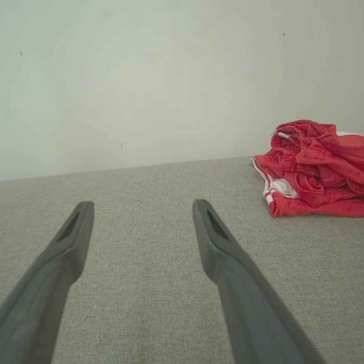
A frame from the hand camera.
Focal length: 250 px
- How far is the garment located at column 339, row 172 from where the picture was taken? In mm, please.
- approximately 297 mm
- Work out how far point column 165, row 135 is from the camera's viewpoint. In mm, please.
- approximately 635 mm
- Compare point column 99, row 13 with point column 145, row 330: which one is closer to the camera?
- point column 145, row 330
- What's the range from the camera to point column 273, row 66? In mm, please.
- approximately 586 mm
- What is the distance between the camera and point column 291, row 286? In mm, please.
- approximately 225 mm
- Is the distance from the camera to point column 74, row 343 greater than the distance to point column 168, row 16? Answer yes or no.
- no
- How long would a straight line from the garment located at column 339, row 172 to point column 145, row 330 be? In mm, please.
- approximately 264 mm
